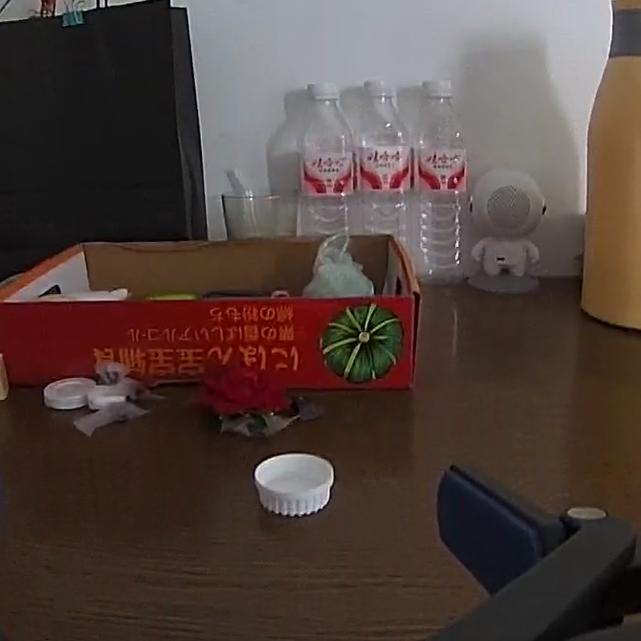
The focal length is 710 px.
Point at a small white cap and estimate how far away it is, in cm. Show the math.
Location: (295, 486)
Edges: (255, 485), (332, 485)
Size in the image = 332 - 255 = 77 px
Physical size ≈ 3.9 cm
Distance from the camera = focal length * physical size / size in the image = 710 * 3.9 / 77 = 36.0 cm
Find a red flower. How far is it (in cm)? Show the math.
Location: (231, 390)
Edges: (201, 387), (287, 394)
Size in the image = sqrt((287 - 201)^2 + (394 - 387)^2) = 86 px
Physical size ≈ 5.5 cm
Distance from the camera = focal length * physical size / size in the image = 710 * 5.5 / 86 = 45.4 cm
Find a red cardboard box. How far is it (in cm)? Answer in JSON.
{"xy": [316, 343], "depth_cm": 49.5}
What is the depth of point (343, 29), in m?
0.754
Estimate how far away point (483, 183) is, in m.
0.722
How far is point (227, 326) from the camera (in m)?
0.502
